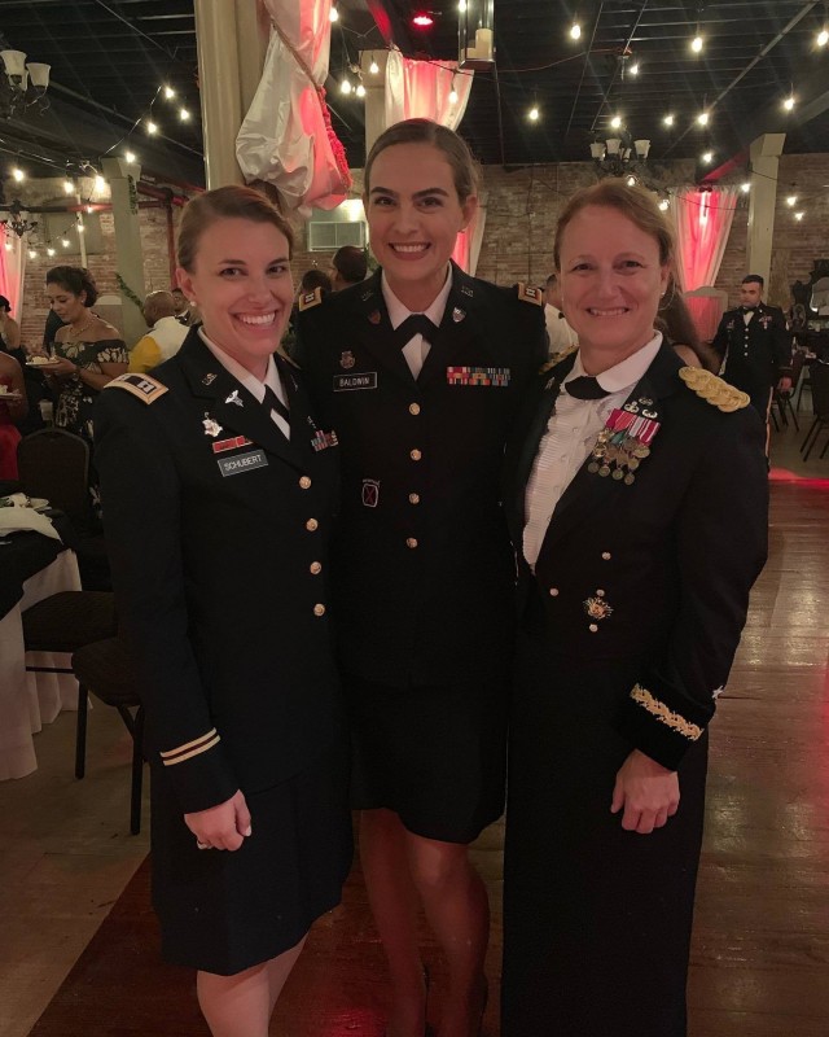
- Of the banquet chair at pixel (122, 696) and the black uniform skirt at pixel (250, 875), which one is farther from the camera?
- The banquet chair
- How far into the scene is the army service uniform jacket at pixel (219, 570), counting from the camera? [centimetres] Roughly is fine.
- 157cm
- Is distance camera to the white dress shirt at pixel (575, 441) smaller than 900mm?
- Nope
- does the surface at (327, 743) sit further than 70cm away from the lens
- Yep
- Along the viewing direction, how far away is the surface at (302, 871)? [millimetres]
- 1714mm
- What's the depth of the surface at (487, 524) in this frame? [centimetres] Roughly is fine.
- 180cm
